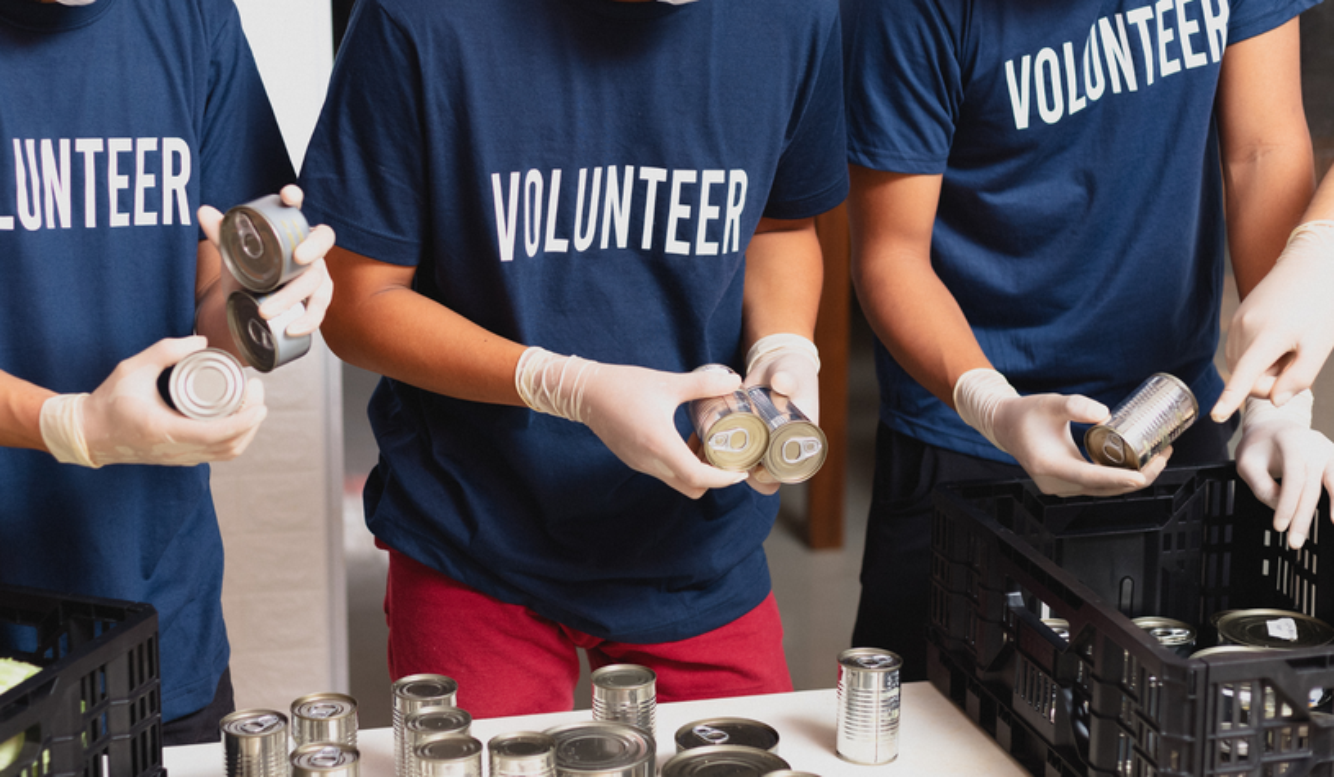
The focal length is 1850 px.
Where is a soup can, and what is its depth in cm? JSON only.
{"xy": [1143, 424], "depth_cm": 149.4}
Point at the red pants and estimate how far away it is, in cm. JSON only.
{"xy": [549, 648], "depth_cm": 170.8}
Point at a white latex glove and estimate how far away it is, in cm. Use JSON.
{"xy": [629, 411], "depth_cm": 153.1}
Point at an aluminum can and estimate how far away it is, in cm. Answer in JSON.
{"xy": [868, 705], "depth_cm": 142.6}
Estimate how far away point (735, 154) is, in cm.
166.2
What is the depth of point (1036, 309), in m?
1.870
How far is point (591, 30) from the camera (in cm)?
159.8
